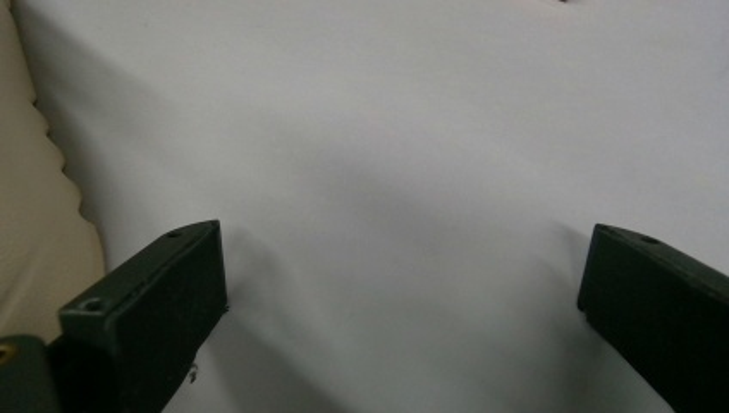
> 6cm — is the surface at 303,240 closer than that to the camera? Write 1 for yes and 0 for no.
0
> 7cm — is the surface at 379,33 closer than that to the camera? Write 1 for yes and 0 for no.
0
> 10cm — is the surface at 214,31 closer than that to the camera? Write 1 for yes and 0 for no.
0
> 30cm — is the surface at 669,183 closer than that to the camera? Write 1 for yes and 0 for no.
1
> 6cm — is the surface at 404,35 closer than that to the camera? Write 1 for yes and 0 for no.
0
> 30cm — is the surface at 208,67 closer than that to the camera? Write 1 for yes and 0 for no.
1
